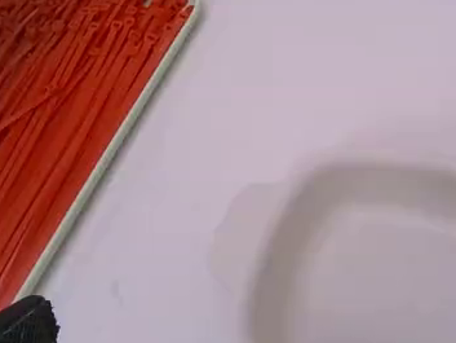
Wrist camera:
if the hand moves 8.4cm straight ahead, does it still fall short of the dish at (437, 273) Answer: Yep
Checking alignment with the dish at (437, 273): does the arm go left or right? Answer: Right
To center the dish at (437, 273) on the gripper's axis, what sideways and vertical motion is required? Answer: Right 7.8cm, down 12.0cm
